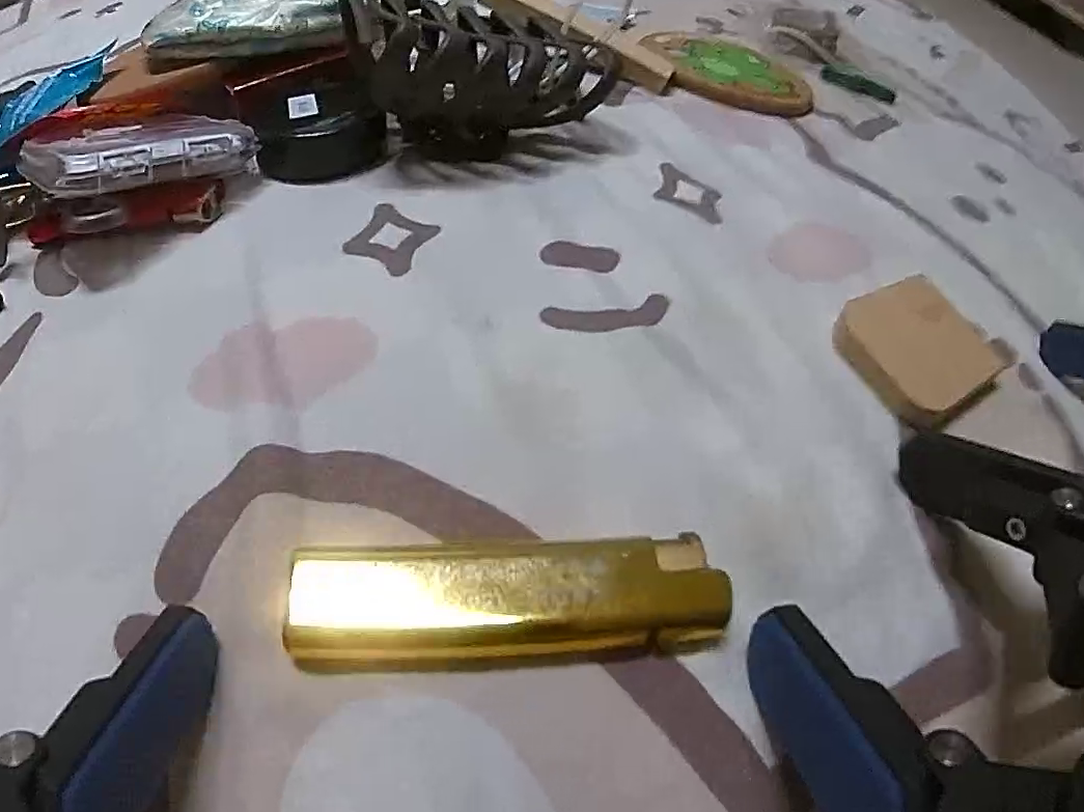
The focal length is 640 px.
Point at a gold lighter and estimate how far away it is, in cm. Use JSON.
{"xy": [428, 602], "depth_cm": 10.3}
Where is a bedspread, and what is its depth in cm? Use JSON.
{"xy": [578, 335], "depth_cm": 15.2}
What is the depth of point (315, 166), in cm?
19.4
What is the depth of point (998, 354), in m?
0.156
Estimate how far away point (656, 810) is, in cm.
8.8
